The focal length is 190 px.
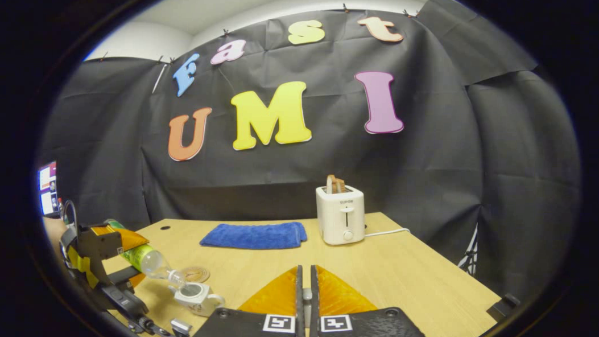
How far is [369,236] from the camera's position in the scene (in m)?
0.485

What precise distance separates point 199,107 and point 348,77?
720mm

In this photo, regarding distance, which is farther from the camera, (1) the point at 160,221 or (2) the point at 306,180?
(1) the point at 160,221

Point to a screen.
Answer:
(48, 187)

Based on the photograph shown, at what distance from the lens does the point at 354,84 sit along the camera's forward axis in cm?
63.9

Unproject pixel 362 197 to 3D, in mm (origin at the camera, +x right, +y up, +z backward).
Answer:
(164, -82, -464)

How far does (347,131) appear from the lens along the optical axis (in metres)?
0.648

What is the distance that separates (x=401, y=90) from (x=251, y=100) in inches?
23.81

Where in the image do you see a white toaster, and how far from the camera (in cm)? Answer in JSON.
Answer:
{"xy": [340, 215], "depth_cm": 45.8}

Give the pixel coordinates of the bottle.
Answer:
(144, 259)

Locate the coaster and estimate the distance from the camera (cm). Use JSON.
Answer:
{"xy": [194, 273], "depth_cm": 32.4}

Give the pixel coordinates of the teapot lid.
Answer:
(306, 306)

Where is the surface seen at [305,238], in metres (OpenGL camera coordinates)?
(0.017, -0.233, -0.519)

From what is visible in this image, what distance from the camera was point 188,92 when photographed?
0.857 metres

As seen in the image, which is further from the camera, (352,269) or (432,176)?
(432,176)

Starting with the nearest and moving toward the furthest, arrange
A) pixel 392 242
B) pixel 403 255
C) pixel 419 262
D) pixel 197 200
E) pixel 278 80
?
pixel 419 262 → pixel 403 255 → pixel 392 242 → pixel 278 80 → pixel 197 200

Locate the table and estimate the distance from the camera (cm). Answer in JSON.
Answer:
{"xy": [409, 283], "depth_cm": 23.4}

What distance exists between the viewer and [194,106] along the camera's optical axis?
840 mm

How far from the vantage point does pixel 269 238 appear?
0.529 meters

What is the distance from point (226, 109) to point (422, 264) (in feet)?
3.129

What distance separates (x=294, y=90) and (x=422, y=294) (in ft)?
2.667

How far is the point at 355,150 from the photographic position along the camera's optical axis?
65.0 centimetres

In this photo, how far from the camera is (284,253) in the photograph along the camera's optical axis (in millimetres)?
442
